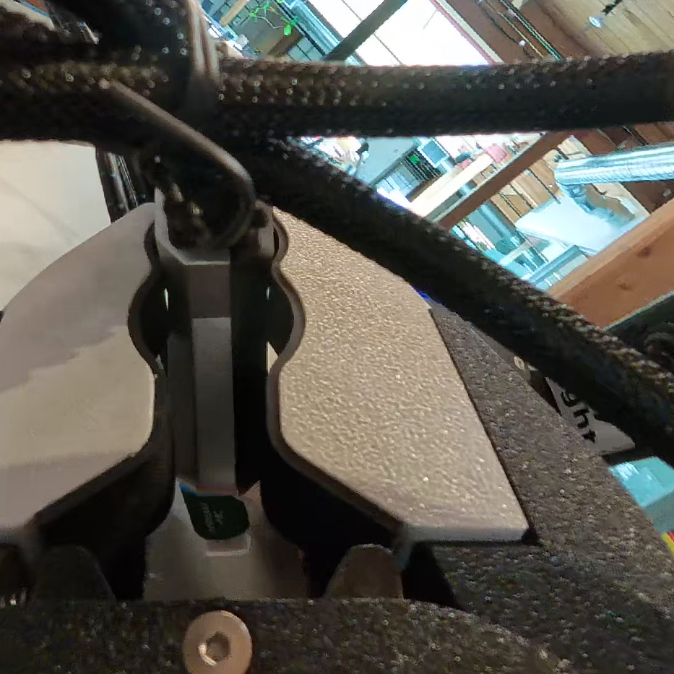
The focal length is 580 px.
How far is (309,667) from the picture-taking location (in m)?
0.05

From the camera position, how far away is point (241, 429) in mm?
106

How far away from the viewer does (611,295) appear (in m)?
1.84

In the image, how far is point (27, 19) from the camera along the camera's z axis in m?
0.05

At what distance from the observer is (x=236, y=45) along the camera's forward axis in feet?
14.23

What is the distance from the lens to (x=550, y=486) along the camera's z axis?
77mm
